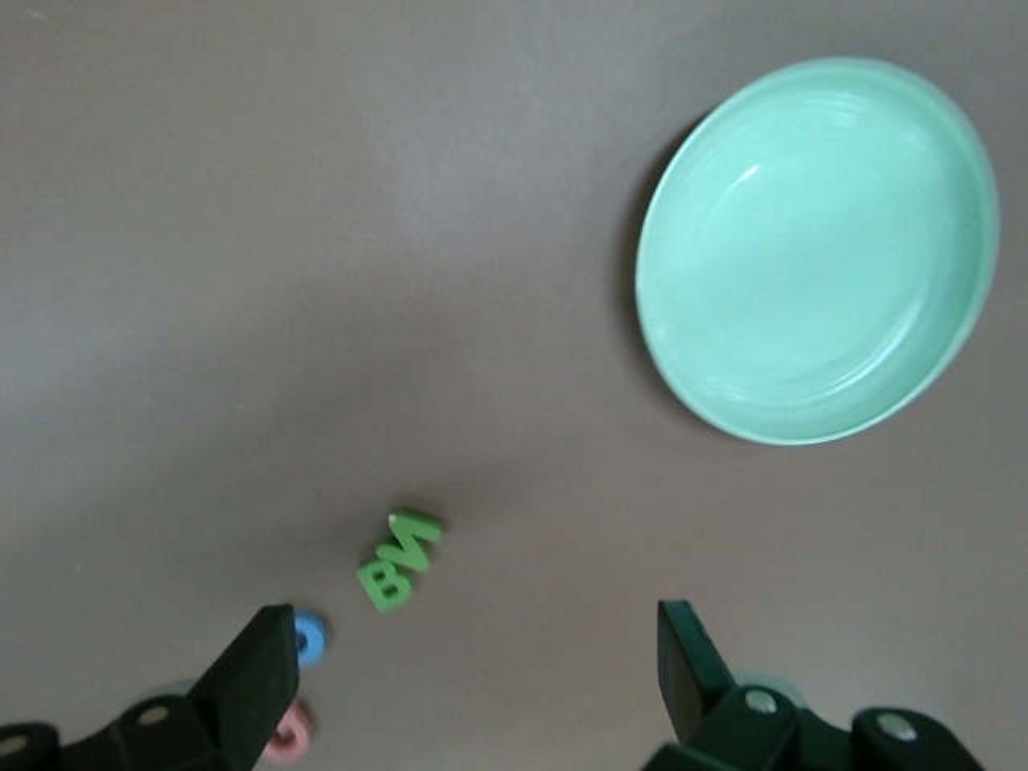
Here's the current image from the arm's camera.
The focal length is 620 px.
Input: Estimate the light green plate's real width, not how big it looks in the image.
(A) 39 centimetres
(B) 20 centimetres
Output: (B) 20 centimetres
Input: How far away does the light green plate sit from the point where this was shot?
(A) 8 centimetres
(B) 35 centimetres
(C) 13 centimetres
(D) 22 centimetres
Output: (B) 35 centimetres
